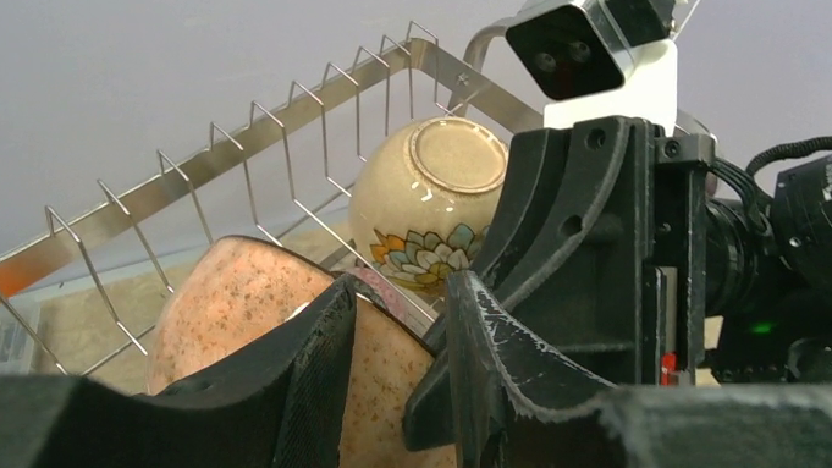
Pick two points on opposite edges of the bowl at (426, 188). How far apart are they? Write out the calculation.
True size ≈ 10.2 cm
Opposite edges: (384, 274), (471, 120)
Apparent size = √((471 - 384)² + (274 - 120)²) = 177 px
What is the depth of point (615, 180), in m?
0.171
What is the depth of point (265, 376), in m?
0.077
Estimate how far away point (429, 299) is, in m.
0.335
